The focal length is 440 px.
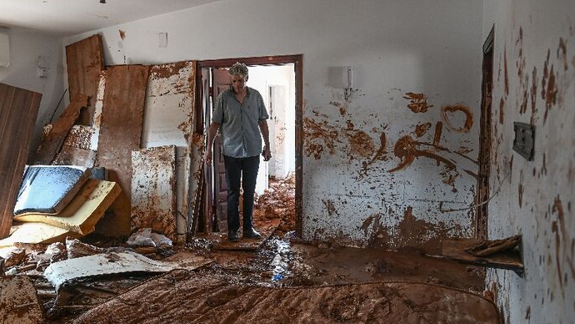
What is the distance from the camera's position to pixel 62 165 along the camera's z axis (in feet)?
15.5

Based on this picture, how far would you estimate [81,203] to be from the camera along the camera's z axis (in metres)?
4.41

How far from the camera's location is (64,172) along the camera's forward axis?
449cm

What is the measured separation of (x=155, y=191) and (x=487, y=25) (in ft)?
11.2

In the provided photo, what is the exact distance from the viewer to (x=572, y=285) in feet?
3.48

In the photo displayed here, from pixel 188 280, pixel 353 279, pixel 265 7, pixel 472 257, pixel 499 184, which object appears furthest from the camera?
pixel 265 7

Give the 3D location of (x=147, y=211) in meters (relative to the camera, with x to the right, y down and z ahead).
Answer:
(-1.51, 0.53, 4.69)

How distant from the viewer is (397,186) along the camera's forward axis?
4.12 meters

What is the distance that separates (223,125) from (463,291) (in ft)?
10.1

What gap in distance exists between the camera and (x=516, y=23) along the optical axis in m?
1.92

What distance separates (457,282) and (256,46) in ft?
9.12

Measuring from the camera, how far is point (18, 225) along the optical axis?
4.46 m

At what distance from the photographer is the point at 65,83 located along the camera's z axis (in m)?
5.35

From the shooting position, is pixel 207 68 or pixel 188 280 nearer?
pixel 188 280

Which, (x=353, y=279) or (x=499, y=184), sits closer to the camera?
(x=499, y=184)

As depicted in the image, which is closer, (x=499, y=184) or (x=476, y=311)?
(x=476, y=311)

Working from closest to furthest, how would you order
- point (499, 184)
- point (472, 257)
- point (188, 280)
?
1. point (472, 257)
2. point (499, 184)
3. point (188, 280)

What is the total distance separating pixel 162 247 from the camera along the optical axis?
430 centimetres

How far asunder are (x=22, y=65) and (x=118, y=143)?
1445 mm

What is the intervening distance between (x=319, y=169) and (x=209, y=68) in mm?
1600

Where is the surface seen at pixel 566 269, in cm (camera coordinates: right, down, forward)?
(66, 25, 111)

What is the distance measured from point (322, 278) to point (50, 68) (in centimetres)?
408

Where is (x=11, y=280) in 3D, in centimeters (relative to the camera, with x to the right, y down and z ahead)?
(-168, 72, 260)
